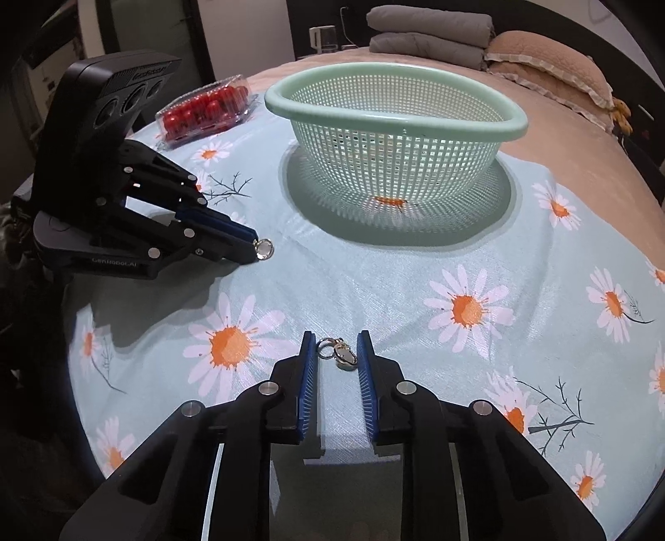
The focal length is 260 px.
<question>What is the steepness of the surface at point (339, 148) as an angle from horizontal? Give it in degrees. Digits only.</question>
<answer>67</answer>
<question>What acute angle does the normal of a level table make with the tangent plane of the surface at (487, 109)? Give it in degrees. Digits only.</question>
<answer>7</answer>
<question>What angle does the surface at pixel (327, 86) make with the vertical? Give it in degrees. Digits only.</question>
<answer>9</answer>
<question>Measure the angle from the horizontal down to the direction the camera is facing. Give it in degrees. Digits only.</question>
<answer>52</answer>
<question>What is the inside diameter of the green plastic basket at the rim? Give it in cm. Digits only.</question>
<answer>19.7</answer>
